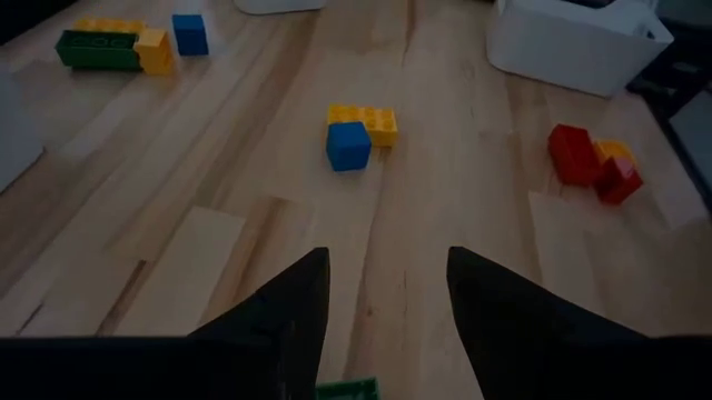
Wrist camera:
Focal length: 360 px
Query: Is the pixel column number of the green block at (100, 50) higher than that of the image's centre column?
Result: no
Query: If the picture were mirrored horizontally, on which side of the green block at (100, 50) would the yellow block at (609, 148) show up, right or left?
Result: left
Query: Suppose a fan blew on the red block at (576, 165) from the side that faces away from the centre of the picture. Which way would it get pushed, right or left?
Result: left
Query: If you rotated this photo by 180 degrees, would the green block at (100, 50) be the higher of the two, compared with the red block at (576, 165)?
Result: no
